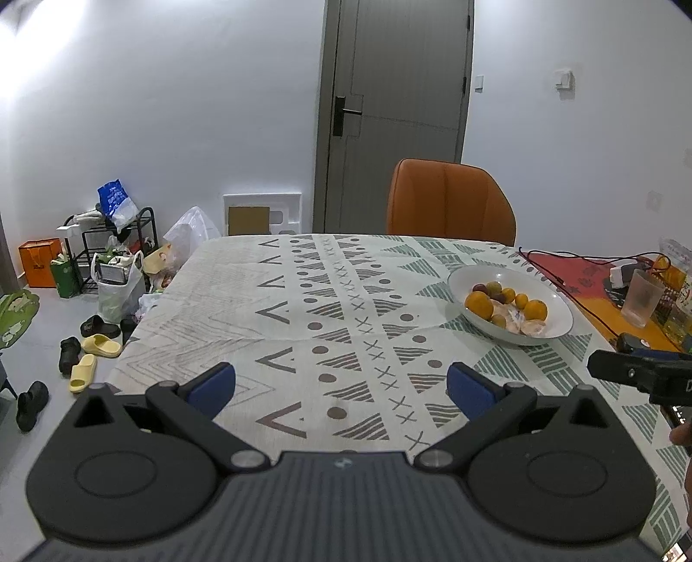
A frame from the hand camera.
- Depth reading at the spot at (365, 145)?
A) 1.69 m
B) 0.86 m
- A
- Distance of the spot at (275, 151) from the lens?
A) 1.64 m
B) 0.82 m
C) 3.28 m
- A
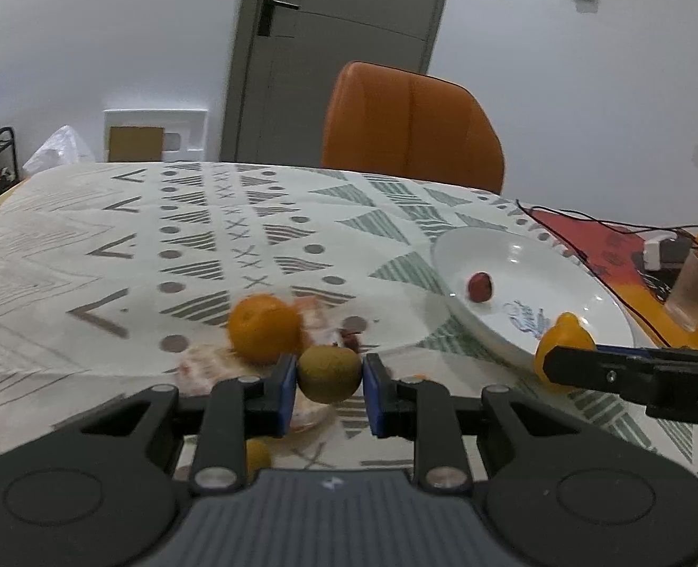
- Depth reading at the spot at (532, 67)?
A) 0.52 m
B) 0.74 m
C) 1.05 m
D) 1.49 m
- C
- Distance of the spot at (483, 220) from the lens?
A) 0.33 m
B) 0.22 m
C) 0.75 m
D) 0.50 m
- D
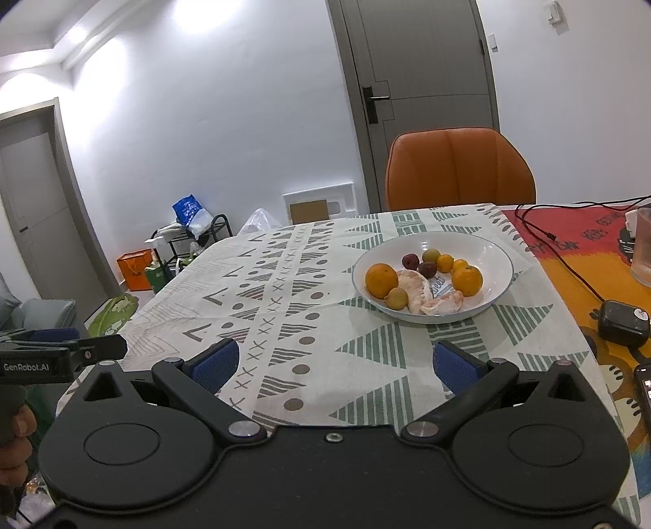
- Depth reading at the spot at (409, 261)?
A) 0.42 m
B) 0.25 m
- A
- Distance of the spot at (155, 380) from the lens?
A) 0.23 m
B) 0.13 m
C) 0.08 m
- C
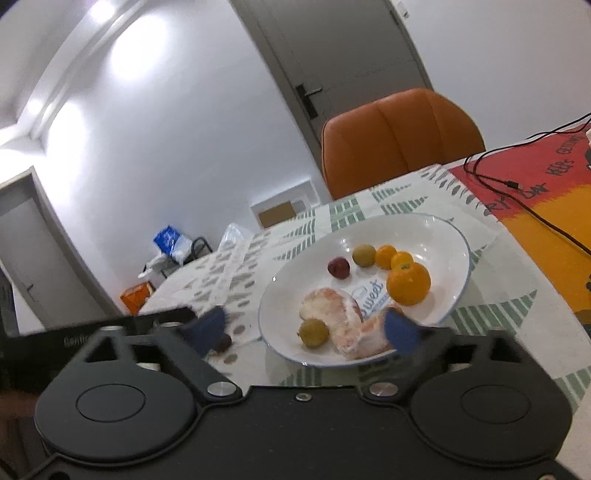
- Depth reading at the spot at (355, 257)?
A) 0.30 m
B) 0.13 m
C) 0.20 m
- A
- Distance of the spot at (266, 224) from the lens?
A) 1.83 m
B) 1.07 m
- A
